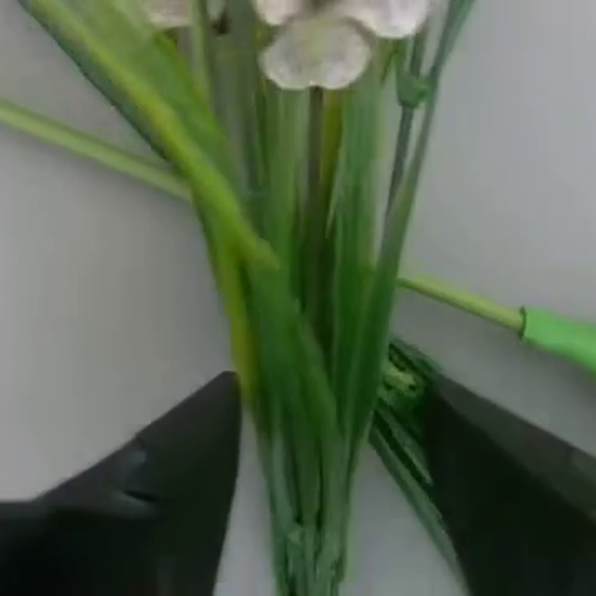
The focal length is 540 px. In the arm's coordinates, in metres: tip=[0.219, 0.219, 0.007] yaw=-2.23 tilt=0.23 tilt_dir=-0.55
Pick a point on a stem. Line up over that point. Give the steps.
Stem: pixel (153, 174)
Going straight down, the gripper lands at: (337, 391)
Offset right in the image ≈ -0.039 m
Offset up in the image ≈ 0.045 m
Image right, in the arm's axes = (cos(yaw), sin(yaw)) = (cos(-2.23), sin(-2.23)) = (-0.612, -0.790)
Image up, in the arm's axes = (-sin(yaw), cos(yaw)) = (0.790, -0.612)
Move = offset right × image right + offset up × image up = -0.039 × (-0.612, -0.790) + 0.045 × (0.790, -0.612) = (0.059, 0.003) m
Target = tip + move = (0.219, 0.219) + (0.059, 0.003) = (0.278, 0.222) m
Distance to move = √(0.059² + 0.003²) = 0.059 m
Lined up already (within 0.02 m)? 0.059 ≥ 0.02, so no
